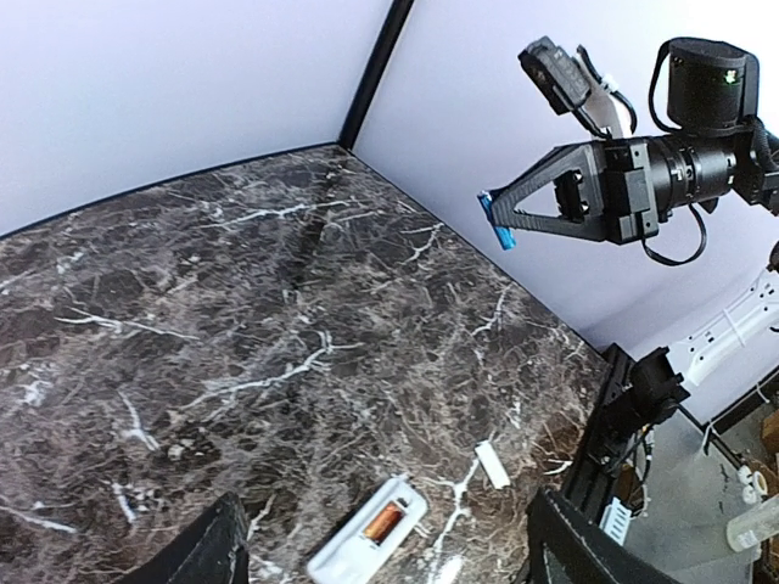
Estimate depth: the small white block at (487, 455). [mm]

Approximately 450 mm

